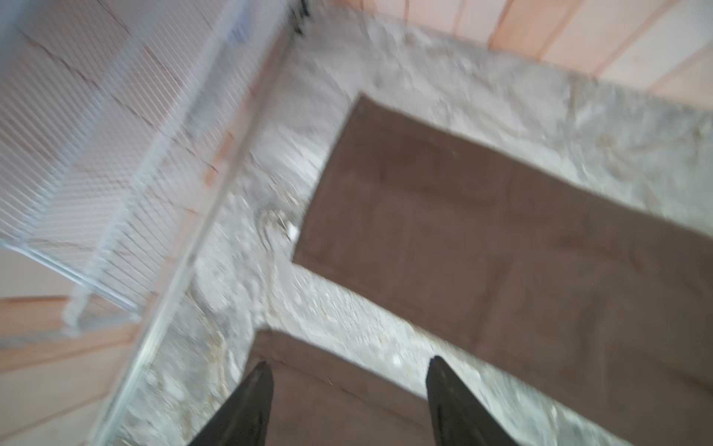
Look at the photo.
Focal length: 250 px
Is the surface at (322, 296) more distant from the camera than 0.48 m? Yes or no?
No.
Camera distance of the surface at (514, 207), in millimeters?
285 mm.
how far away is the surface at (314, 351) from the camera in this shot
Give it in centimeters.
28 cm.
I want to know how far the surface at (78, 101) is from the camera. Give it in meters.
0.21 m.
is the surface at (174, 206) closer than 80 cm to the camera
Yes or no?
Yes.
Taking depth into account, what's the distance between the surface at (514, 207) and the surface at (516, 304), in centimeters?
10 cm.
